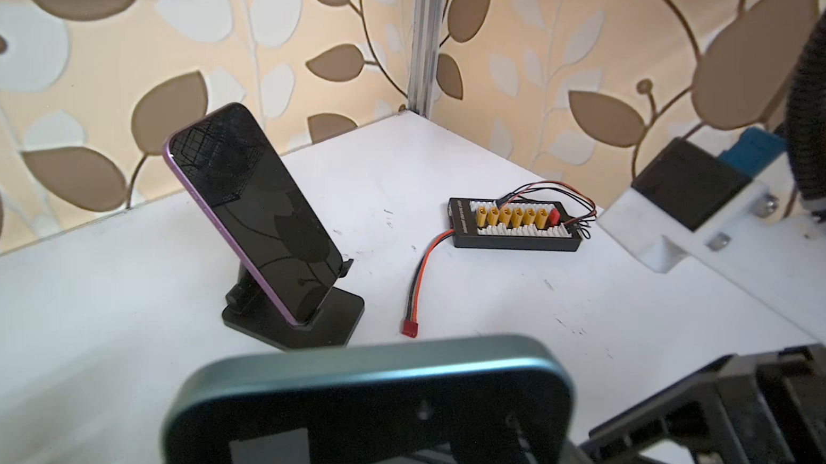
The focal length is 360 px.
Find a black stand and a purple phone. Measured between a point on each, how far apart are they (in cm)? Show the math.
Black stand: pixel (250, 315), depth ~ 31.9 cm
Purple phone: pixel (221, 158), depth ~ 23.2 cm
Difference in the image plane ~ 11.7 cm
Depth difference = 31.9 - 23.2 = 8.7 cm
Straight-line distance = sqrt(difference in the image plane**2 + depth difference**2) = sqrt(11.7**2 + 8.7**2) = 14.6 cm
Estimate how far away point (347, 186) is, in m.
0.48
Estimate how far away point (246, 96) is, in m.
0.50
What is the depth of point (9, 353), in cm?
29.4
